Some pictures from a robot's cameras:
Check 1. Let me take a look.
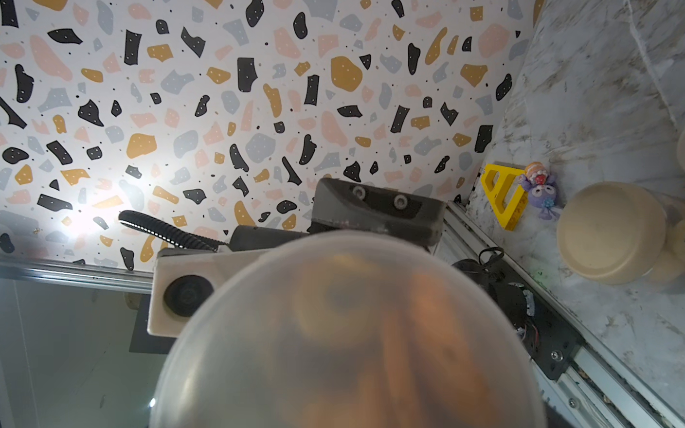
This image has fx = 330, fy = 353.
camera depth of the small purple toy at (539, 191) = 45.2 cm
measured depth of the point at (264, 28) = 60.3 cm
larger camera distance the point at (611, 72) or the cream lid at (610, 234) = the point at (611, 72)
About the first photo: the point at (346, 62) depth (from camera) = 63.1 cm
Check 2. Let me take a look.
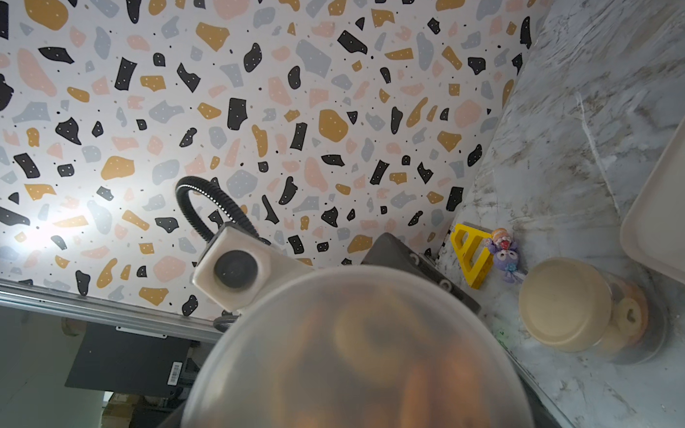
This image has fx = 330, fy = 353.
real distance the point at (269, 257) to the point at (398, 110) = 57.5 cm
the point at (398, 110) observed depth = 68.4 cm
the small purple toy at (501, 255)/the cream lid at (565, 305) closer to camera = the cream lid
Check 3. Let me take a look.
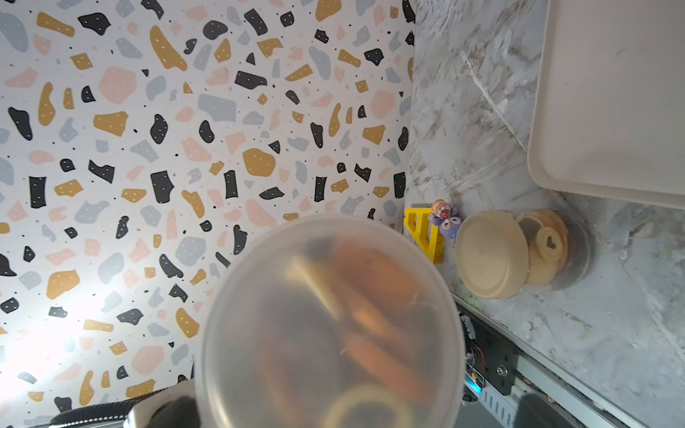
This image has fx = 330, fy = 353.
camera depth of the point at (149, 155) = 63.2 cm
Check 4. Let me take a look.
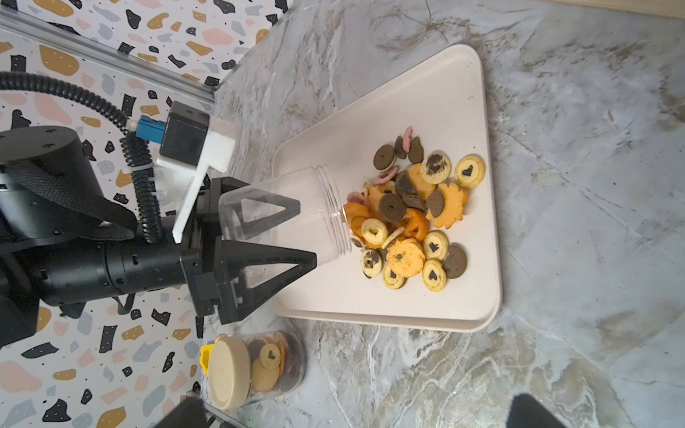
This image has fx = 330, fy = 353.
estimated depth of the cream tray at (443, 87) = 35.1 cm
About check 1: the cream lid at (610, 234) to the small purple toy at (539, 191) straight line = 20.6 cm
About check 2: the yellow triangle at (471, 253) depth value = 58.5 cm
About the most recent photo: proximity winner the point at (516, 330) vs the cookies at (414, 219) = the point at (516, 330)
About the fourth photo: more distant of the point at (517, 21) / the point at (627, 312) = the point at (517, 21)
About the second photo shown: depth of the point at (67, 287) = 67.2 cm
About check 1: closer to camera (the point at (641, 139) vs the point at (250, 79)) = the point at (641, 139)
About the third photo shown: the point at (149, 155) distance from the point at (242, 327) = 64.3 cm
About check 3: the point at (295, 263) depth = 10.5 cm
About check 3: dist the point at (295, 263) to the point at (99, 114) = 66.8 cm
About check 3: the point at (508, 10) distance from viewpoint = 41.9 cm
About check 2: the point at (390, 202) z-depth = 73.7 cm
